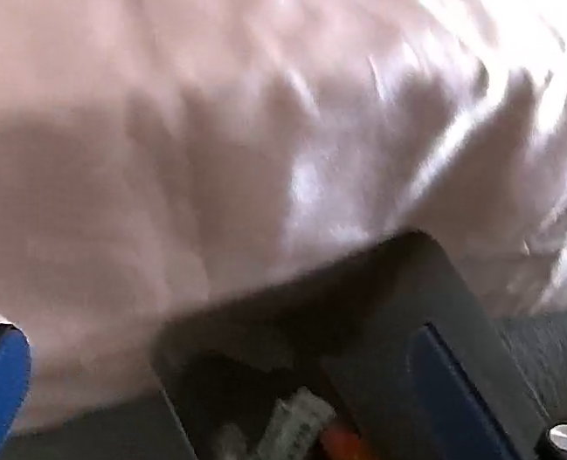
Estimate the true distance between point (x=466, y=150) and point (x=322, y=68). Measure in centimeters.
Somewhere around 10.1 cm.
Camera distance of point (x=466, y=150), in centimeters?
Estimated at 24.4 cm.
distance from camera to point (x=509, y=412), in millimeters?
It's about 79 mm away.
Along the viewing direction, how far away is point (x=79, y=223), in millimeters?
Close to 194 mm.
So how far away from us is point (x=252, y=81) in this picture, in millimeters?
It's roughly 169 mm from the lens.
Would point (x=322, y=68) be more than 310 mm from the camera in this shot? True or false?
false
